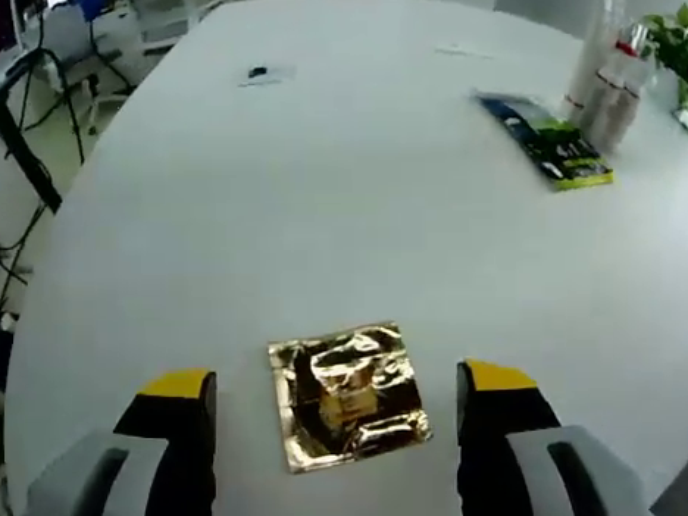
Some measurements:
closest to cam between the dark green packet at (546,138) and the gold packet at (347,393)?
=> the gold packet
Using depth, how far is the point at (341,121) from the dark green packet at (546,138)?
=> 20.2 cm
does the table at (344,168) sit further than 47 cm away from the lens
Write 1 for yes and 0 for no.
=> 0
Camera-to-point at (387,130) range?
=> 24.4 cm
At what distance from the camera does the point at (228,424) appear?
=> 12.4 cm
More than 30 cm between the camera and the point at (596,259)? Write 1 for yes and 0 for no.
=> 0
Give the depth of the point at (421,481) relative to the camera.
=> 11.0 cm
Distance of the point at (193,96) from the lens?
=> 28.6 cm
